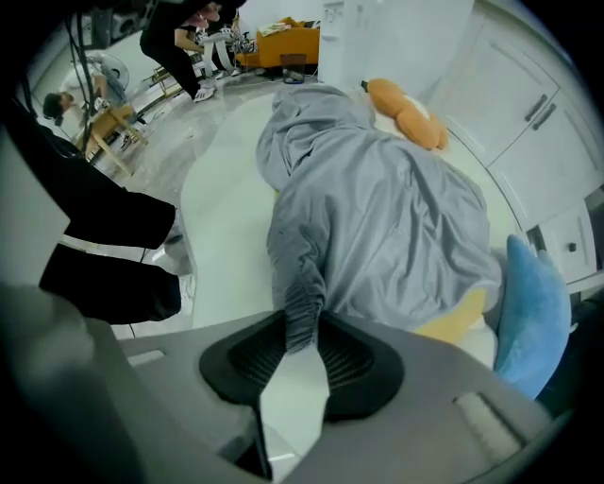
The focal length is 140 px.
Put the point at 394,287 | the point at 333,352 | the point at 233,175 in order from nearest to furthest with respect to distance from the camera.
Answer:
1. the point at 333,352
2. the point at 394,287
3. the point at 233,175

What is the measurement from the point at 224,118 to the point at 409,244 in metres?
0.412

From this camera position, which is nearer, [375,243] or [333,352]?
[333,352]

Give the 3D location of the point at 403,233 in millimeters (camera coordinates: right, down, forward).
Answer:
(115, -10, 140)

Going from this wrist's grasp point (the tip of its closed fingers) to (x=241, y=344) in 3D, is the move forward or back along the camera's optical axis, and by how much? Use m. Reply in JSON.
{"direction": "back", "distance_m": 0.047}

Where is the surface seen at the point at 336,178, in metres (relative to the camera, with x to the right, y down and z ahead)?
(0.039, -0.071, 0.148)

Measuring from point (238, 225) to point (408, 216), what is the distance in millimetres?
206

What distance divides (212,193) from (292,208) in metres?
0.131

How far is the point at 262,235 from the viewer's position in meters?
0.162

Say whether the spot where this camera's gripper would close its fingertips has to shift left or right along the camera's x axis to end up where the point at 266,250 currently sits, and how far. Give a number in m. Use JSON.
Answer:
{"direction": "left", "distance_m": 0.031}

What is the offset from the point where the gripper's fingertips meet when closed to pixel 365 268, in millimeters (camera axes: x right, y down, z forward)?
(71, -27, 26)

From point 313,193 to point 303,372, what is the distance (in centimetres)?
18.4

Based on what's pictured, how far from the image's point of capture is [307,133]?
176 mm

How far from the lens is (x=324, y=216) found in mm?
141

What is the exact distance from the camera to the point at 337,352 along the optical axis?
3.11 inches

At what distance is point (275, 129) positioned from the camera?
18.5cm

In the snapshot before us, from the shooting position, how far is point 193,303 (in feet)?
0.502

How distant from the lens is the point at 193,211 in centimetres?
18.1

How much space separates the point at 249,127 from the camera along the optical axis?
0.212 metres

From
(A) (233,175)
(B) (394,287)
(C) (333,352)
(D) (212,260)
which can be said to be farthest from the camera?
(A) (233,175)

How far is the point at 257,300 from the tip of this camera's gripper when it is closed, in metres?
0.052

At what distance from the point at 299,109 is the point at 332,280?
0.880 feet

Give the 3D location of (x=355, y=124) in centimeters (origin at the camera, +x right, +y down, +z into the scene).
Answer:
(8.6, -18.9, 18.1)

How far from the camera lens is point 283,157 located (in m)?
0.169

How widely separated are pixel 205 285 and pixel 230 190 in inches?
5.16

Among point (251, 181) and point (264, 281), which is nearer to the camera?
point (264, 281)

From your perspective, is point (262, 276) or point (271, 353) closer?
point (271, 353)
